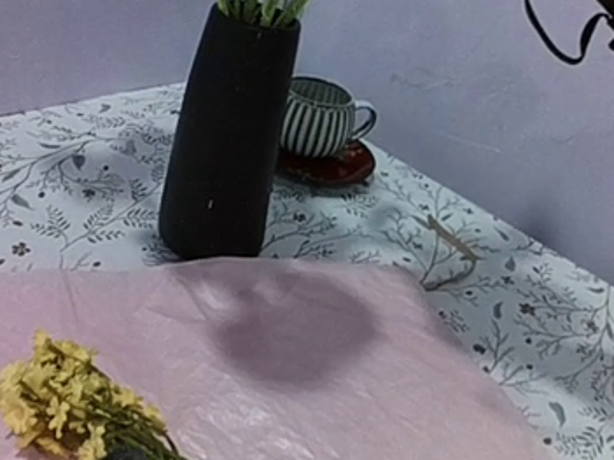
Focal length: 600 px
the cup located at (319, 125) distance from the red saucer located at (331, 172): 5.7 cm
the black vase physical width: 8.1 cm
less depth (the black vase vs the red saucer): the black vase
